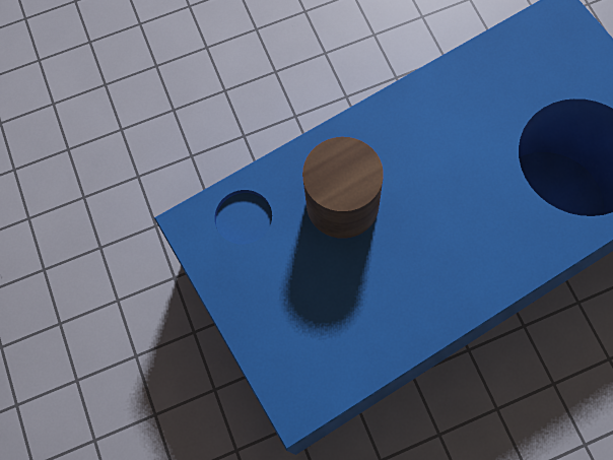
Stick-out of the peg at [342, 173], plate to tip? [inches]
~1 inch
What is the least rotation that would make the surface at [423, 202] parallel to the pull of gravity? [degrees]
~90°
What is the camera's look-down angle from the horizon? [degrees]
~71°
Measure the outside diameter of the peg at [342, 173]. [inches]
~1 inch
